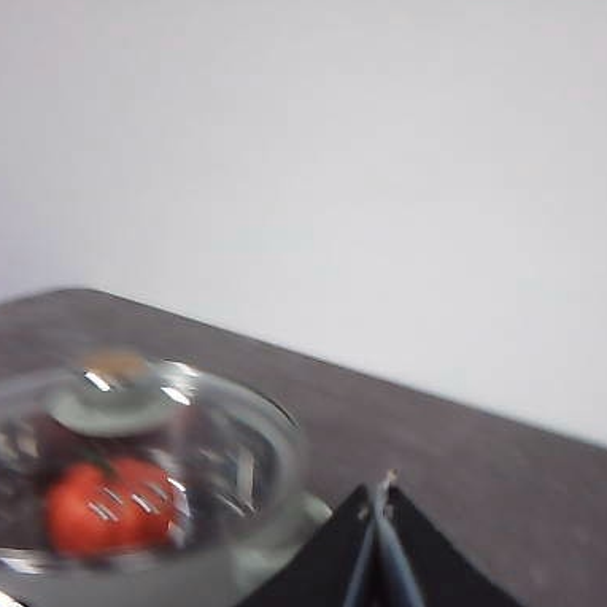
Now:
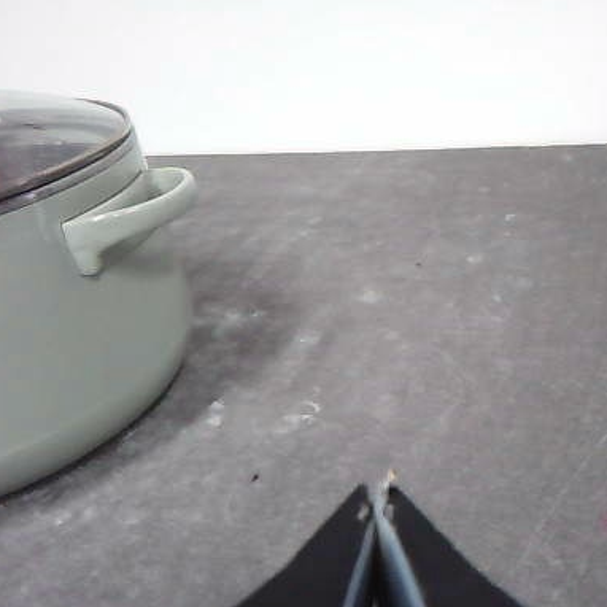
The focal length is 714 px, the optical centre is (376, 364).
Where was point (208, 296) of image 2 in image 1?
hidden
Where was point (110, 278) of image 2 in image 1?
hidden
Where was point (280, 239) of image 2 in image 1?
hidden
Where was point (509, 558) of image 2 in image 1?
out of view
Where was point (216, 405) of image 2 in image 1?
out of view
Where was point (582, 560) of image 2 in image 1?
out of view
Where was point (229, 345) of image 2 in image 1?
out of view
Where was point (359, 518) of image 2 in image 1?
on the gripper
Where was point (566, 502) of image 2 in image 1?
out of view
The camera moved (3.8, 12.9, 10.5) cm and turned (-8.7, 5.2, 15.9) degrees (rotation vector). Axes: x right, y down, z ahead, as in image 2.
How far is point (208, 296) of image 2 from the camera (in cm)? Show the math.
Match in image 1: hidden, so can't triangulate
Estimated depth ≈ 51.2 cm
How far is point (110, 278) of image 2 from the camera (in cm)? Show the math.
Match in image 1: hidden, so can't triangulate
Estimated depth ≈ 32.1 cm
